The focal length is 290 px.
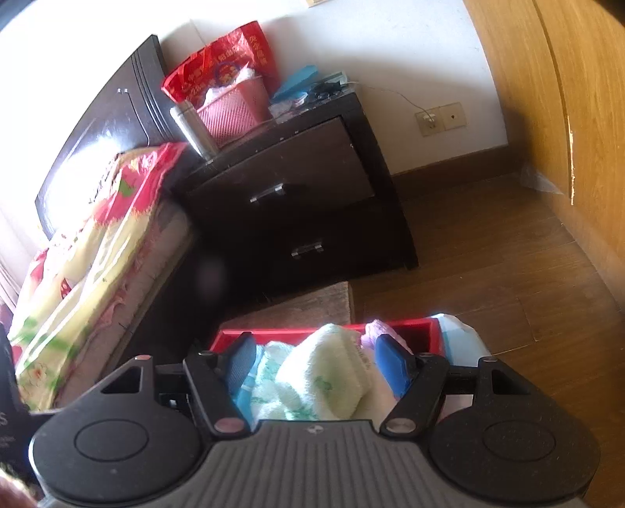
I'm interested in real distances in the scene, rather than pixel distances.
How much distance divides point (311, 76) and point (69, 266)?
33.45 inches

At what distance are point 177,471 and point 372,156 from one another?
0.62 meters

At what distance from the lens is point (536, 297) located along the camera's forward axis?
509 millimetres

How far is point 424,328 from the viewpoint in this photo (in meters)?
0.24

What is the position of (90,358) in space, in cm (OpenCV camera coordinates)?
(-43.1, 16.6, 41.9)

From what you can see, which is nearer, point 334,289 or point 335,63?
point 334,289

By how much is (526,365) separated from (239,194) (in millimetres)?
736

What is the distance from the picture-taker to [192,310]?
0.71m

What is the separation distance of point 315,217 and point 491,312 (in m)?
0.47

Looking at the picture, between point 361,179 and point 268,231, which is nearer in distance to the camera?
point 361,179

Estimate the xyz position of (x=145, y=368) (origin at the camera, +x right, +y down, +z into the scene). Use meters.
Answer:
(-0.052, 0.030, 0.075)

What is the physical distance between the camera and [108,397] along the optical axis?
2.17 inches

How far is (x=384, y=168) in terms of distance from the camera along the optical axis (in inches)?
23.07

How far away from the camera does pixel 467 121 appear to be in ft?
2.61

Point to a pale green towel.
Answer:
(332, 371)

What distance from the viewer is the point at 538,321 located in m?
0.47

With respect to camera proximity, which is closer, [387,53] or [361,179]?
[361,179]

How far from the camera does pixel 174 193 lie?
27.88 inches
